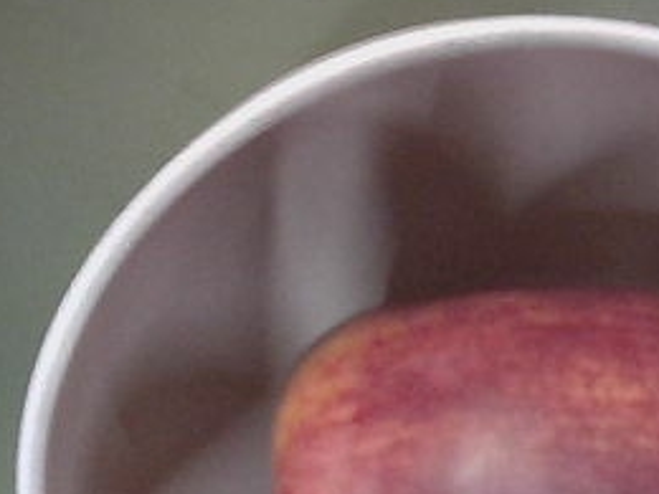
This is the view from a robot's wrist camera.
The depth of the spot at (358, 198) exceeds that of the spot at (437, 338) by 4.5 centimetres.
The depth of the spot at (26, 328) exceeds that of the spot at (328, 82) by 2.8 centimetres.
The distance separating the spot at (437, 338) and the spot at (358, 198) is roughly 4.9 centimetres.
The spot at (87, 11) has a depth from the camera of 17.9 centimetres.
